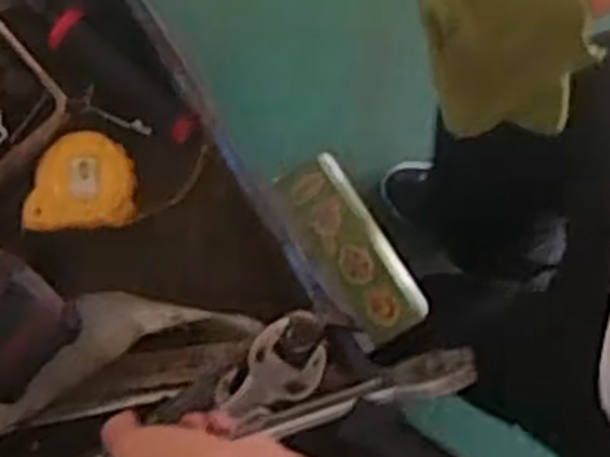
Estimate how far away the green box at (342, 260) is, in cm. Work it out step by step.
Edges: (290, 170), (400, 336)
Real span ≈ 18.4 cm
Span in the image = √((400 − 290)² + (336 − 170)²) = 199 px
Focal length ≈ 990 px
Depth = focal length × real span / span in the image = 990 × 18.4 / 199 = 91.5 cm
